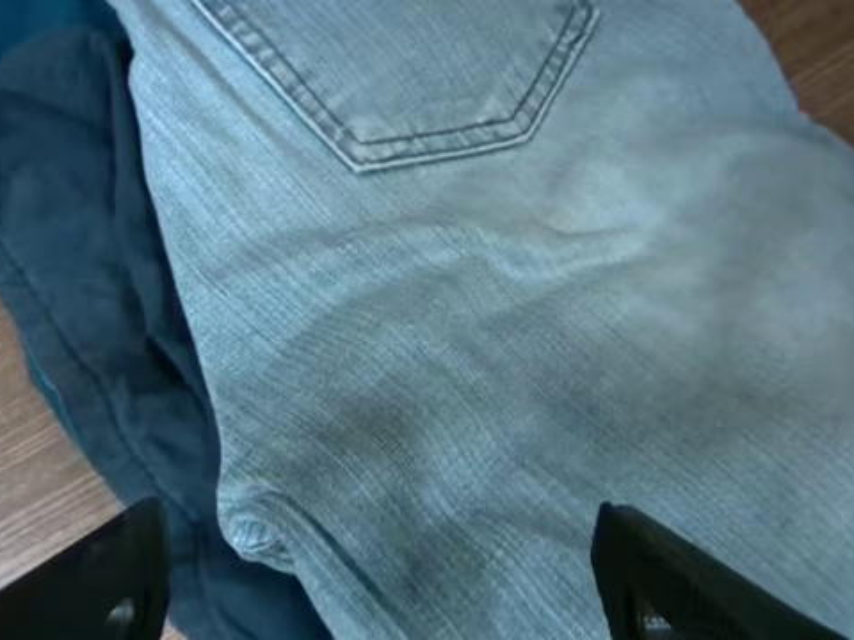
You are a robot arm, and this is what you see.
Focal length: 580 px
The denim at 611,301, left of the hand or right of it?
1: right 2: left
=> 1
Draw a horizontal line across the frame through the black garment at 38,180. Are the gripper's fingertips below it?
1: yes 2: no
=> 1
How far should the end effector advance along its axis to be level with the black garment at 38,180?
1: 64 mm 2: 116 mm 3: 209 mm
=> 2
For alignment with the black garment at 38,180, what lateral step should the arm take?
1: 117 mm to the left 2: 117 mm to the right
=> 1
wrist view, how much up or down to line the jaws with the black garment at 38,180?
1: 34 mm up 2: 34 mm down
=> 1
